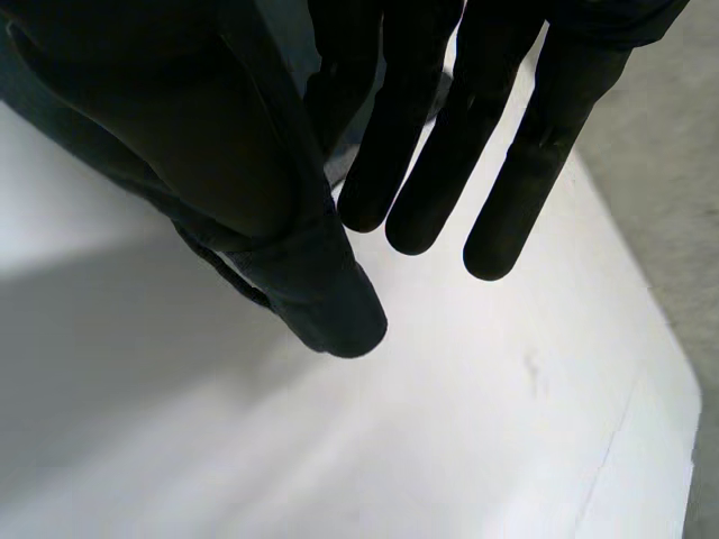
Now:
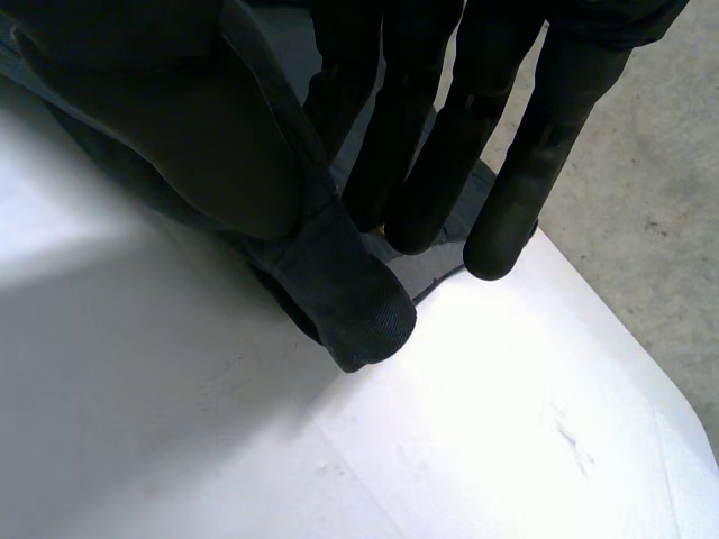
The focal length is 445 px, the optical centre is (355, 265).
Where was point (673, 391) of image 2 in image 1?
[683, 368]
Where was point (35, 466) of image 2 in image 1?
[196, 286]
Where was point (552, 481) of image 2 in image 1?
[502, 387]
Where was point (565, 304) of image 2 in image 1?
[589, 270]
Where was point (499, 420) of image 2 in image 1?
[473, 338]
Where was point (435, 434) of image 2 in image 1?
[417, 332]
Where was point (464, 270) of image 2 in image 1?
hidden
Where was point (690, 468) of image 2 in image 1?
[655, 426]
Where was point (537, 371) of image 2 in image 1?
[526, 315]
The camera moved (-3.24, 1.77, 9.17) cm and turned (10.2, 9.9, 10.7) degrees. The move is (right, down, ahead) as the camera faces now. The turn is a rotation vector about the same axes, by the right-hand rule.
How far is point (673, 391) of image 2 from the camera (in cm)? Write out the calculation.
Match in image 1: (683, 368)
Lens distortion: small
Corrected for the turn = (683, 368) rotated by (-10.2, -9.9, -10.7) degrees = (607, 386)
Disparity in x = 607 - 673 = -66 px
Pixels from centre = 607 - 355 = 252 px
Depth = (focal length · move right - pixels from centre · move ahead) / disparity = (445 · (-3.24) - 252 · 9.17) / (-66) = (-1441.8 - 2310.84) / (-66) = -3752.64 / (-66) = 56.9 cm
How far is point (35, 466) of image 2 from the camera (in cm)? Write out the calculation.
Match in image 1: (196, 286)
Lens distortion: small
Corrected for the turn = (196, 286) rotated by (-10.2, -9.9, -10.7) degrees = (111, 413)
Disparity in x = 111 - 35 = 76 px
Pixels from centre = 111 - 355 = -244 px
Depth = (focal length · move right - pixels from centre · move ahead) / disparity = (445 · (-3.24) - (-244) · 9.17) / 76 = (-1441.8 - (-2237.48)) / 76 = 795.68 / 76 = 10.5 cm
